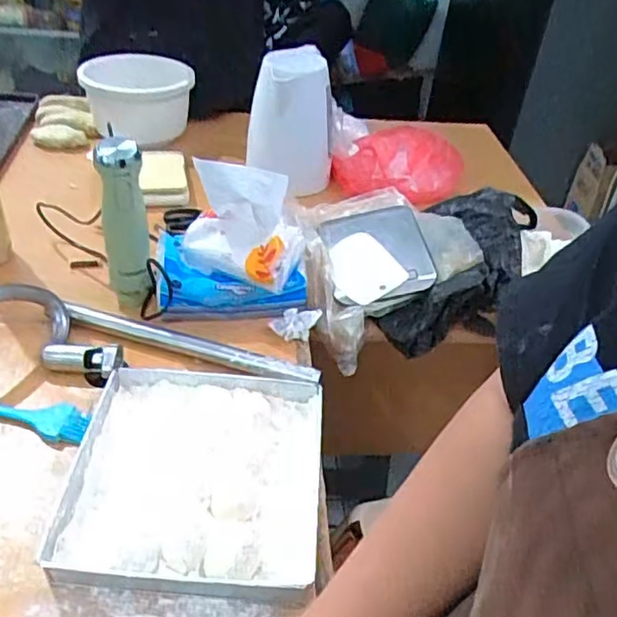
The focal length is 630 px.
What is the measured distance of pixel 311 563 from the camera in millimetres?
555

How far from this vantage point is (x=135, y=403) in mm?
658

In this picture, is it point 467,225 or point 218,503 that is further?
point 467,225

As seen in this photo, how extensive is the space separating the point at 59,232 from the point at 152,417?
0.370 metres

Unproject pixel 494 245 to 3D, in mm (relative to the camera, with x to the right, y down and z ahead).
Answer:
(251, -86, 844)

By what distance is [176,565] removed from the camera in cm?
52.1

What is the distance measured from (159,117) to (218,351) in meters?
0.570

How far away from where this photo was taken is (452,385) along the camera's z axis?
46.39 inches

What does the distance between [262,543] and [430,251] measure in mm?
454

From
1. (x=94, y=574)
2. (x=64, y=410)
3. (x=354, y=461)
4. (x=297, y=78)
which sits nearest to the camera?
(x=94, y=574)

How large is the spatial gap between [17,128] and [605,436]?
4.192 feet

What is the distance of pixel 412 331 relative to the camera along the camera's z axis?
0.786 metres

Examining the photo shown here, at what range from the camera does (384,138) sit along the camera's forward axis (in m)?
1.151

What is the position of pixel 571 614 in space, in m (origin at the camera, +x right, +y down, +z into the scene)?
(0.071, 0.083, 0.170)

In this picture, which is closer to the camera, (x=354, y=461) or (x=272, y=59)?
(x=272, y=59)

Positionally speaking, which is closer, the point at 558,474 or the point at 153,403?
the point at 558,474

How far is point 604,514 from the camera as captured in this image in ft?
0.571

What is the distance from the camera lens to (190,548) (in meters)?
0.530

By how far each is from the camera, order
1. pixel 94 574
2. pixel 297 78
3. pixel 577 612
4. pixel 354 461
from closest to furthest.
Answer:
pixel 577 612, pixel 94 574, pixel 297 78, pixel 354 461

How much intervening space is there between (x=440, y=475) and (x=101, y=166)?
498mm

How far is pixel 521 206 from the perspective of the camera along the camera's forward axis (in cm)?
92.8

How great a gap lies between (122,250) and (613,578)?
657 mm

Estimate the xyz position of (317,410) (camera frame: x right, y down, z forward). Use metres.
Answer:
(0.010, 0.109, 0.669)
